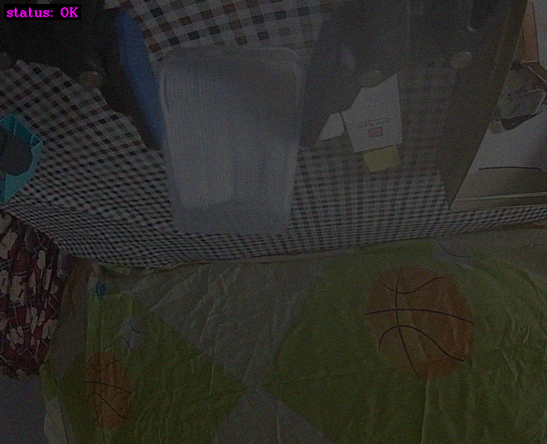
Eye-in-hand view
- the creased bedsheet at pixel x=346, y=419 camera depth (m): 0.355
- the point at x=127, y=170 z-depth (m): 0.296
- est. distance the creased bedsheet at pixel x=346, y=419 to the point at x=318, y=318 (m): 0.149
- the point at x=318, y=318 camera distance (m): 0.427
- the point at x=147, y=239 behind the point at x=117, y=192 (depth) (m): 0.118
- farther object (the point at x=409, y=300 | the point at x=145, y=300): point at x=145, y=300
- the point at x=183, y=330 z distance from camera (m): 0.488
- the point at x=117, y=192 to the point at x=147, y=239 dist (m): 0.134
